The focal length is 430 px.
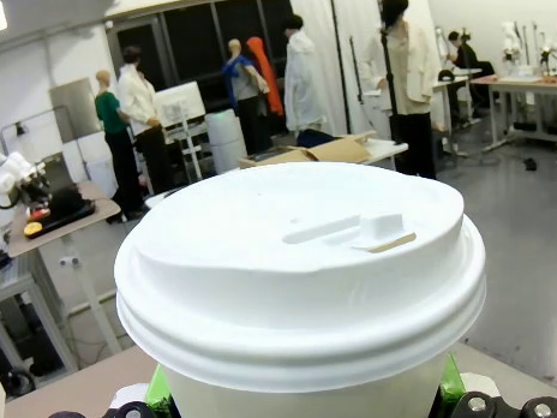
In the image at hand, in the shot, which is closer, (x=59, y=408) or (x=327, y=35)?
(x=59, y=408)

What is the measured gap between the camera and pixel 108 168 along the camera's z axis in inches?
223.73

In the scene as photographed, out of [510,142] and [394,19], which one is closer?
[394,19]

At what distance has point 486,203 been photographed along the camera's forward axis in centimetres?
336.4

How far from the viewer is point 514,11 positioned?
4715 mm

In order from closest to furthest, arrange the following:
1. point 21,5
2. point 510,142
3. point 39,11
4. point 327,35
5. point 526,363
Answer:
point 526,363 < point 21,5 < point 39,11 < point 510,142 < point 327,35

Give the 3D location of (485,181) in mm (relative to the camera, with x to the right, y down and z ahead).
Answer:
(1938, -269, 3792)

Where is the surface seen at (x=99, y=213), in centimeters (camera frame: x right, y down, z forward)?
(-86.3, 1.4, 198.8)

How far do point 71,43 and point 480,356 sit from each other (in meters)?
6.12

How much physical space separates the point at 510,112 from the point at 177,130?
14.047 ft

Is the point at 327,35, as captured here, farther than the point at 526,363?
Yes

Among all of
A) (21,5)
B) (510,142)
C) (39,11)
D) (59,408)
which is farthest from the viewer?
(510,142)

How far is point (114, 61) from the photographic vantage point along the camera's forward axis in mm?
5839

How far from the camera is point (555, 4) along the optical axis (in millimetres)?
4181

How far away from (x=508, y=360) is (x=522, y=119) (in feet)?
14.10

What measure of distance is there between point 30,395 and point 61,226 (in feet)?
4.24

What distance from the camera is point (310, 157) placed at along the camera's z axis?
194.0 centimetres

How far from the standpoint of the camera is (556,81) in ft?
12.40

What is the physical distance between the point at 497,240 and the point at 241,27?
17.850ft

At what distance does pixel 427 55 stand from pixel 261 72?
291.9cm

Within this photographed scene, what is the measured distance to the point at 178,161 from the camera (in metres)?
5.03

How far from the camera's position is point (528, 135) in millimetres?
4497

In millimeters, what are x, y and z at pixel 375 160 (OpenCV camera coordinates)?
(440, -224, 1961)
